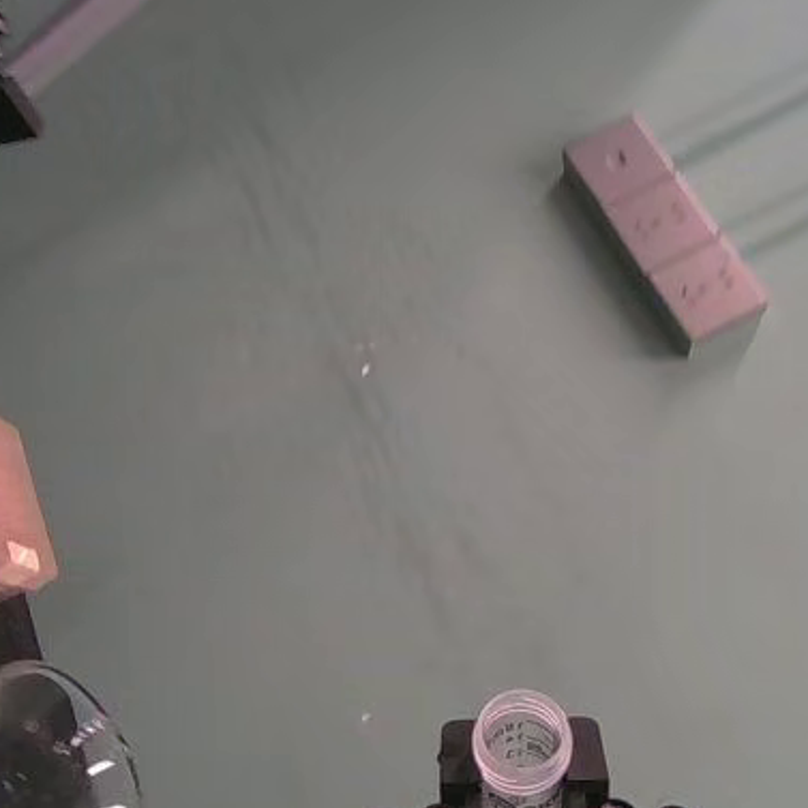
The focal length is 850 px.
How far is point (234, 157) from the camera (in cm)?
95.6
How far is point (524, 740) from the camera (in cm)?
14.9
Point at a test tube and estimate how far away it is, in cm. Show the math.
Pixel: (521, 736)
Edges: (483, 803), (560, 803)
Apparent size = 560 − 483 = 77 px
True size ≈ 1.4 cm
Distance = focal length × true size / apparent size = 850 × 1.4 / 77 = 15.5 cm
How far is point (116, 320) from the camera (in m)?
0.904
